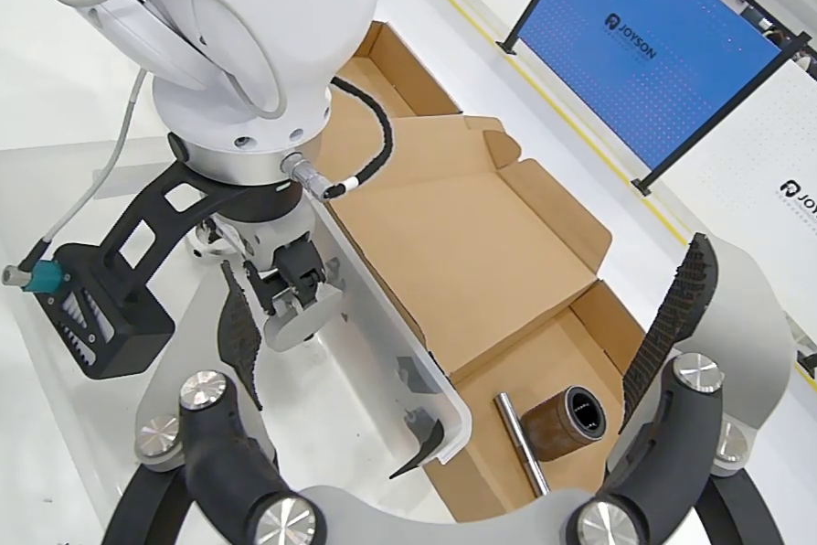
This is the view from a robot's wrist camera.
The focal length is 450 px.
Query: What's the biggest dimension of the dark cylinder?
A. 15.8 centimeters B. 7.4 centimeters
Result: B. 7.4 centimeters
